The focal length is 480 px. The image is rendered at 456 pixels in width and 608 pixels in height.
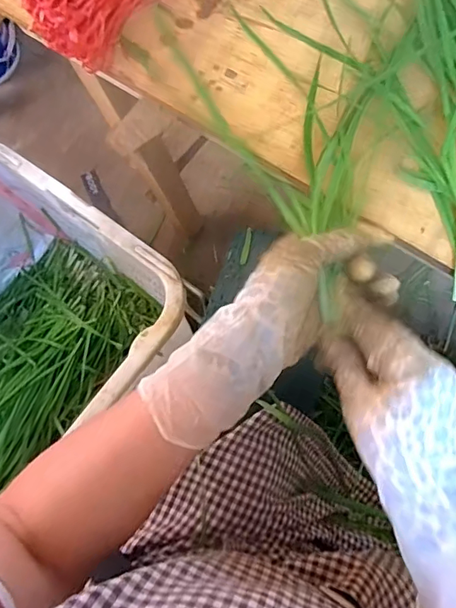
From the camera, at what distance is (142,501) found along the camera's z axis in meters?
0.338

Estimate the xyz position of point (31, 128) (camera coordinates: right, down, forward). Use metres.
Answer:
(-0.497, -0.450, 1.219)

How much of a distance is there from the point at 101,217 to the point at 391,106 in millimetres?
454

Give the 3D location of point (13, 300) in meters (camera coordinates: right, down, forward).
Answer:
(-0.417, -0.012, 0.981)

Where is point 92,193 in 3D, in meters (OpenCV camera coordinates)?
(-0.320, -0.266, 1.146)

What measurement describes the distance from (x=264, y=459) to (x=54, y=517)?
0.205 metres

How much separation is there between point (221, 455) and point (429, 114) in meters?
0.357

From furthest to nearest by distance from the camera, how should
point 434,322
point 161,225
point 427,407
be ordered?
point 161,225
point 434,322
point 427,407

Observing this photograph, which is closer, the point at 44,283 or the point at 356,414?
the point at 356,414

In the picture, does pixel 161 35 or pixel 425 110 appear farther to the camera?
pixel 161 35

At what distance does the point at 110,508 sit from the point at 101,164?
1012 mm

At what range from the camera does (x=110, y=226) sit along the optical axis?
700 mm

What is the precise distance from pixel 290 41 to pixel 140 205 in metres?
0.693

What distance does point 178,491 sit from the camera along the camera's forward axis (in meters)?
0.461

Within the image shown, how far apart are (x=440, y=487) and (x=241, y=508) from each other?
23.3 centimetres

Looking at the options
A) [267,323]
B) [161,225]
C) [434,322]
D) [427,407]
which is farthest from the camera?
[161,225]

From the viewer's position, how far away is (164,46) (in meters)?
0.460

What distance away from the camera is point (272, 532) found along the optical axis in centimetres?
47.1

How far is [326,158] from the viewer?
376 mm

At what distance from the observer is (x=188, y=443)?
0.328 m

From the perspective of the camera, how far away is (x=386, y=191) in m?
0.382

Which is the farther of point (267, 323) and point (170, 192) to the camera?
point (170, 192)

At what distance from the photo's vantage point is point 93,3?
1.436ft
